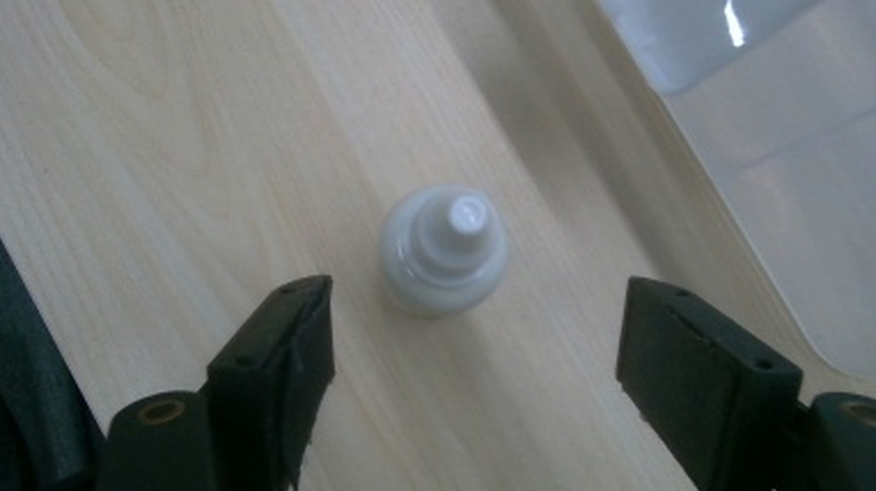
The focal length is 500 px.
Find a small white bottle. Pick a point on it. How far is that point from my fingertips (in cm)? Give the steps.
Where the fingertips would meet: at (469, 304), depth ≈ 11.2 cm
Small white bottle: at (443, 239), depth ≈ 15.7 cm
Ahead = object depth − fingertip depth = 15.7 − 11.2 = 4.5 cm
Right of the fingertips ≈ -0.5 cm
Down from the fingertips ≈ -1.8 cm
Distance = √(ahead² + right² + down²) = √(4.5² + (-0.5)² + (-1.8)²) = 4.9 cm
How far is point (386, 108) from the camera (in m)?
0.17
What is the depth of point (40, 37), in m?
0.16
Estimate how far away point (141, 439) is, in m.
0.06
